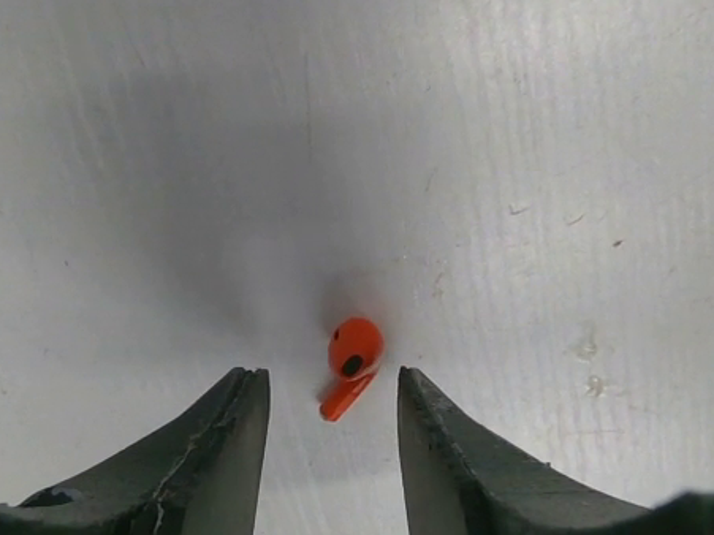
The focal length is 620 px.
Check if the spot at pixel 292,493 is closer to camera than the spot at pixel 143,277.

no

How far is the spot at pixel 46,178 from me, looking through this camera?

Maybe 14.1cm.

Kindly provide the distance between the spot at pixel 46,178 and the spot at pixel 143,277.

~3.2cm

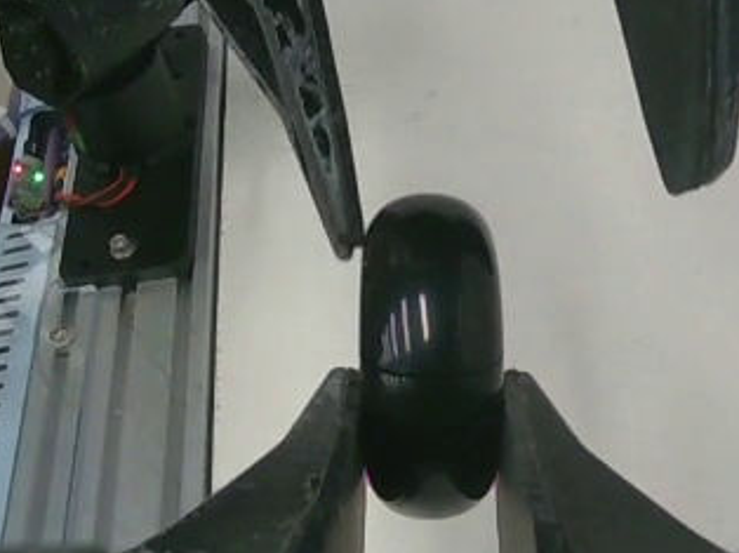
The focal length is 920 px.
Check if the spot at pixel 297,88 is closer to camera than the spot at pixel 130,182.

yes

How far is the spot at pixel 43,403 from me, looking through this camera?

Maybe 45.1cm.

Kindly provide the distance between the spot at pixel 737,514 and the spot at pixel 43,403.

~32.0cm

